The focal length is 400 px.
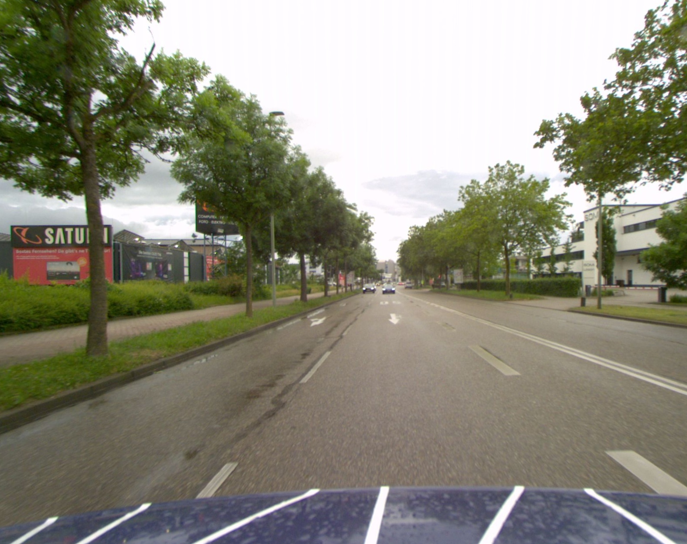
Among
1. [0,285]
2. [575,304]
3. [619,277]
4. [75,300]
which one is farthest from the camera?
[619,277]

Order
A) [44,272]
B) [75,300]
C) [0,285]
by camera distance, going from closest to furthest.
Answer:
[0,285]
[75,300]
[44,272]

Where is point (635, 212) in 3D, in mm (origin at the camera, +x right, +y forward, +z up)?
(35546, 44980, 7253)

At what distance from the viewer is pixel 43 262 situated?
1325 inches

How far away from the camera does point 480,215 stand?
107 ft

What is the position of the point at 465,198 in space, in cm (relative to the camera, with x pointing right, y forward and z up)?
(1129, 3535, 663)

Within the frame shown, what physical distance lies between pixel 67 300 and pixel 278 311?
8.11 meters

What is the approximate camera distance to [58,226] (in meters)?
33.2

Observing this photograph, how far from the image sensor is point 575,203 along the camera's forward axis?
34.6 m

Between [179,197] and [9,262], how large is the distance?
88.6 feet

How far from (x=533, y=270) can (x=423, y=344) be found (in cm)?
7423

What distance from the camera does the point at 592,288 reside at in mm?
31609

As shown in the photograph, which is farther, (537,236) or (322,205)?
(537,236)

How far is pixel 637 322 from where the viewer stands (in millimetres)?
15092

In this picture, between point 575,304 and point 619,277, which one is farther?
point 619,277

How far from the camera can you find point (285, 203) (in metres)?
18.1

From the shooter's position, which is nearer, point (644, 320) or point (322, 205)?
point (644, 320)

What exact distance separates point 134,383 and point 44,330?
28.7 feet

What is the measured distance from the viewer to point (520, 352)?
851 cm

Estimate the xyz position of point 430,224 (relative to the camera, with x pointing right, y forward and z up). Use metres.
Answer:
(14.83, 65.41, 7.75)

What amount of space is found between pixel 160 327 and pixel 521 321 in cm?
1386

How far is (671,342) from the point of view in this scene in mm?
9881

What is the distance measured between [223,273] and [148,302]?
1948cm
